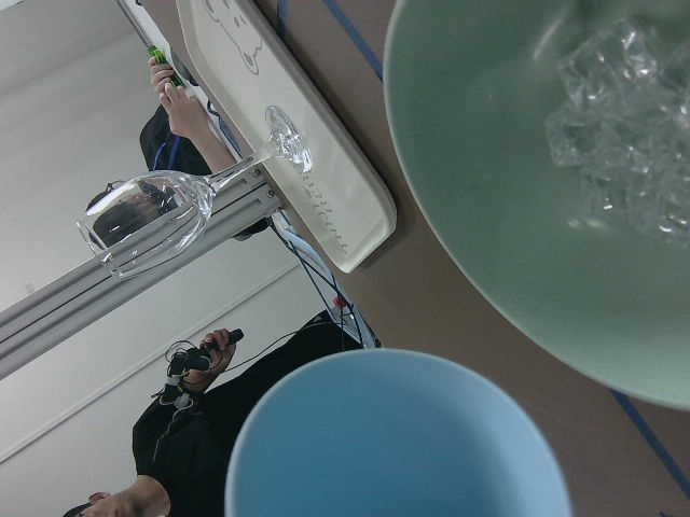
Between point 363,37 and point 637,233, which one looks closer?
point 637,233

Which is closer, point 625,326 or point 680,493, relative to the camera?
point 625,326

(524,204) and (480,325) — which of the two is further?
(480,325)

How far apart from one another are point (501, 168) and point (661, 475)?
0.209m

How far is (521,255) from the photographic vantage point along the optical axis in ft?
0.639

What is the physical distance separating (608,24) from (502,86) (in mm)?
38

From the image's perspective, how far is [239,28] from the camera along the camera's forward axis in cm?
41.7

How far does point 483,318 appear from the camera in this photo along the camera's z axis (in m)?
0.350

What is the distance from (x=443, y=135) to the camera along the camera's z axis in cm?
18.7

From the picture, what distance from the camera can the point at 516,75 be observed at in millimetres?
175

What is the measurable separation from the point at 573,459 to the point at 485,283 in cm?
23.9

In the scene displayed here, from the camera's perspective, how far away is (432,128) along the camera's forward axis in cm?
18.4

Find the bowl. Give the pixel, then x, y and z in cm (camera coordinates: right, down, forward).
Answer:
(485, 195), at (5.5, -2.6, 19.7)

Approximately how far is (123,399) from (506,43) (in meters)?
2.516

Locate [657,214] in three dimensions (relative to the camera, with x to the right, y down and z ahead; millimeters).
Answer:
(103, -15, 165)

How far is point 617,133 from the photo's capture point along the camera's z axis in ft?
0.528

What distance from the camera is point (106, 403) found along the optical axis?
90.73 inches

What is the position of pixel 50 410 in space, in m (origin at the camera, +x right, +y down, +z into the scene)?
(-1.333, 0.675, 2.255)
